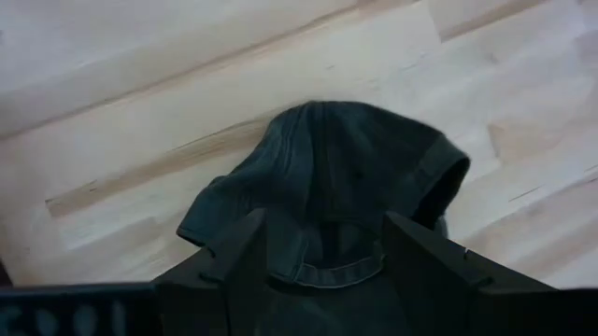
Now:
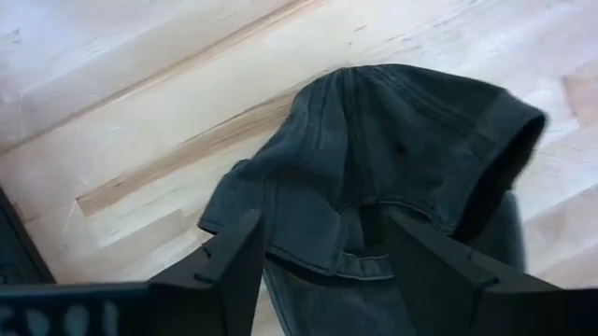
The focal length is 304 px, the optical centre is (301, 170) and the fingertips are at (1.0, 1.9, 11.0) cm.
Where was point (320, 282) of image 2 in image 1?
[282, 289]
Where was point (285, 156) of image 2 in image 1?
[259, 175]
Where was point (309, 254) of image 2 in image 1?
[274, 263]
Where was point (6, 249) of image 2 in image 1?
out of view
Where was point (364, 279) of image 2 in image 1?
[321, 287]
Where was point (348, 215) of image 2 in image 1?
[309, 230]
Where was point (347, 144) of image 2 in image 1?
[312, 168]
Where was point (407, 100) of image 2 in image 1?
[367, 134]
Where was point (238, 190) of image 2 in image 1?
[215, 203]
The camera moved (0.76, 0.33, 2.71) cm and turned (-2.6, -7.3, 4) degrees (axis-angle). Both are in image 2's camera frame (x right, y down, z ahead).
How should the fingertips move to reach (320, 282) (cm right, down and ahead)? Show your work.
Same point in image 1: (282, 289)
Lens distortion: small, but there's too little parallax to triangulate reliably
Depth by eye ≈ 19.3 cm
Right of the camera = (x − centre x) × depth ÷ focal length = (320 − 301) × 19.3 ÷ 304 = 1.2 cm
Down from the camera = (y − centre y) × depth ÷ focal length = (282 − 170) × 19.3 ÷ 304 = 7.1 cm
Offset = (right, down, depth) − fingertips = (1.2, 7.1, 19.3) − (1.0, 1.9, 11.0) = (0.2, 5.2, 8.3) cm
Between the fingers? no
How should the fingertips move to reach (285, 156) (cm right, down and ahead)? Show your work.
Same point in image 1: (259, 175)
Lens distortion: small
Without the rotation = (259, 175) rotated by (2.6, 7.3, -4) degrees = (298, 163)
Disparity in x = 298 − 285 = 13 px
Pixels from centre = 298 − 301 = -3 px
Depth = (focal length × move right − pixels from centre × move ahead) ÷ disparity = (304 × 0.76 − (-3) × 2.71) ÷ 13 = (231.04 − (-8.13)) ÷ 13 = 239.17 ÷ 13 = 18.4 cm
Right of the camera = (x − centre x) × depth ÷ focal length = (285 − 301) × 18.4 ÷ 304 = -1.0 cm
Down from the camera = (y − centre y) × depth ÷ focal length = (156 − 170) × 18.4 ÷ 304 = -0.8 cm
Offset = (right, down, depth) − fingertips = (-1.0, -0.8, 18.4) − (1.0, 1.9, 11.0) = (-2.0, -2.7, 7.4) cm
Between the fingers? no
